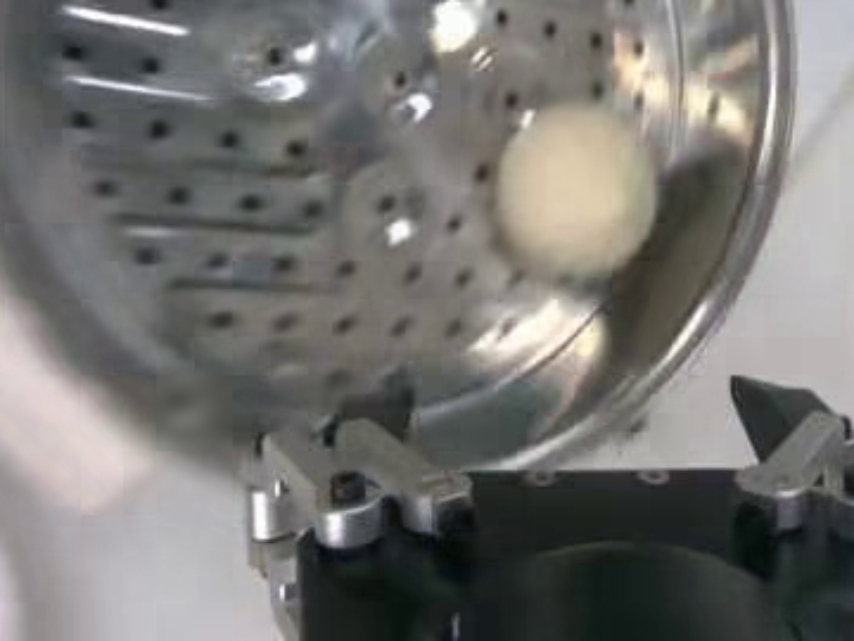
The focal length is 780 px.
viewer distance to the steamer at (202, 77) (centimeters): 29
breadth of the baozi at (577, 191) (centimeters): 7
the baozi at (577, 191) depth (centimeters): 33
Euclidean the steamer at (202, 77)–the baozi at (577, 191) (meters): 0.15
